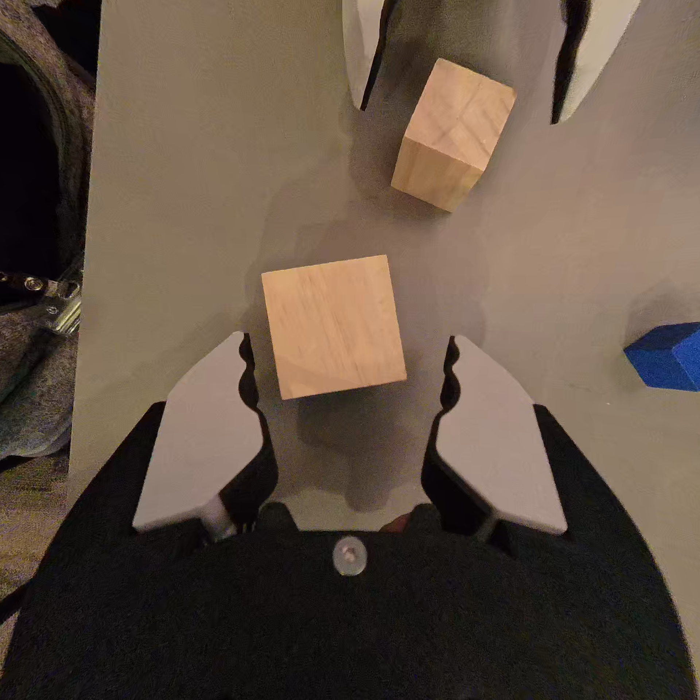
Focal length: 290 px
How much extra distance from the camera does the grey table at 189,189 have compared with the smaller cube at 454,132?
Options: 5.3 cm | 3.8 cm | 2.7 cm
3.8 cm
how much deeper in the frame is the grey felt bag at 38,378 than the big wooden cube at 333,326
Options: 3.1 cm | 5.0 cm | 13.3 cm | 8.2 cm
13.3 cm
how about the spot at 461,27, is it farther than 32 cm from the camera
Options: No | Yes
No
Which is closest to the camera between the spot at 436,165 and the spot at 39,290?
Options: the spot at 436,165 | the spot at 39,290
the spot at 436,165
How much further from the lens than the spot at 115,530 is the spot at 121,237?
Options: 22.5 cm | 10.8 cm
10.8 cm
